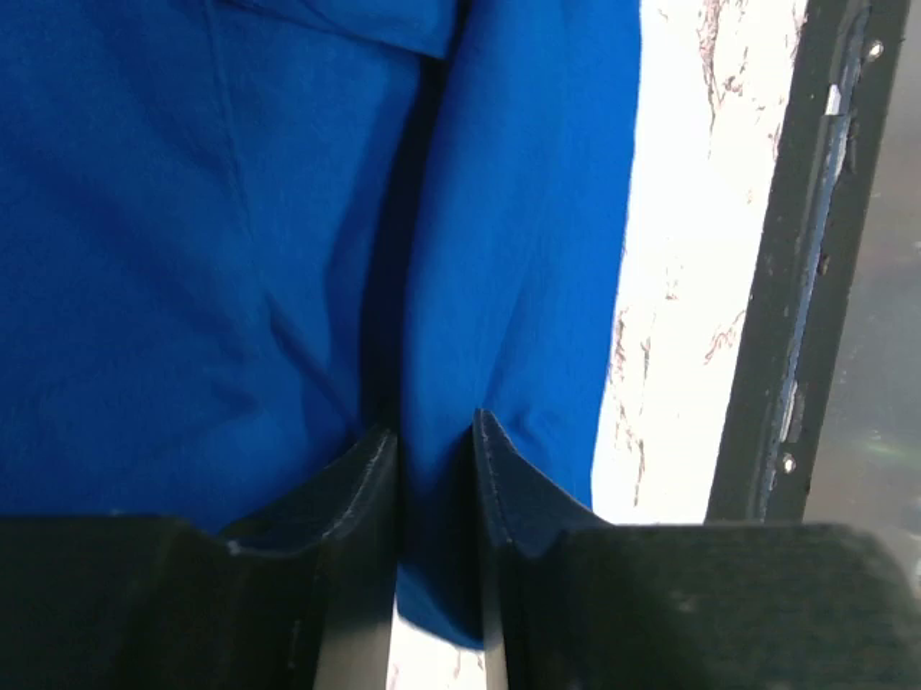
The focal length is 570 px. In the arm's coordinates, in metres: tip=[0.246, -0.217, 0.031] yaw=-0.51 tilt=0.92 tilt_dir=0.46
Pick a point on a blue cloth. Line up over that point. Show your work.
Blue cloth: pixel (298, 222)
Spot straight below the gripper: (408, 410)
Error right in the image ≈ -0.034 m
Error up in the image ≈ 0.051 m
Image right, in the arm's axes = (cos(yaw), sin(yaw)) = (cos(-0.51), sin(-0.51)) = (0.873, -0.488)
Image up, in the arm's axes = (-sin(yaw), cos(yaw)) = (0.488, 0.873)
Move = error right × image right + error up × image up = -0.034 × (0.873, -0.488) + 0.051 × (0.488, 0.873) = (-0.005, 0.061) m
Goal = tip + move = (0.246, -0.217) + (-0.005, 0.061) = (0.241, -0.156) m
Distance to move = √((-0.005)² + 0.061²) = 0.061 m
Lined up before the move (within 0.02 m)? 0.061 ≥ 0.02, so no
